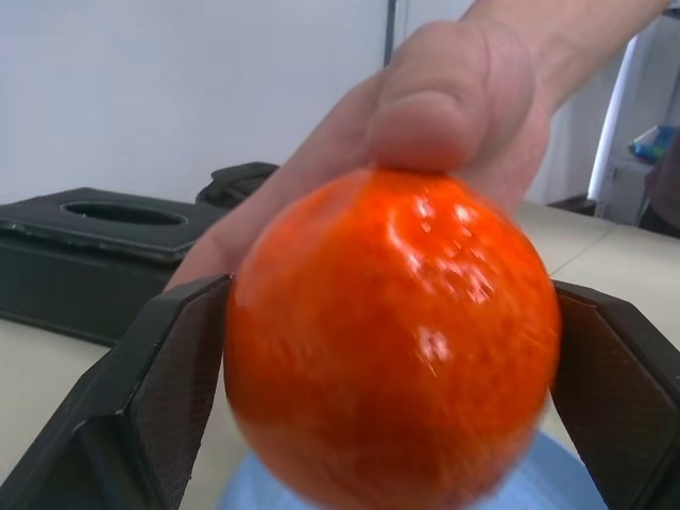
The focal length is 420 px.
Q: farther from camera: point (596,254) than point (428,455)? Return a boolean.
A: true
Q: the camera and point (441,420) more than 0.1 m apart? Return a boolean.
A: false
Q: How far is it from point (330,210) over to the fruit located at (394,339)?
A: 0.03 m
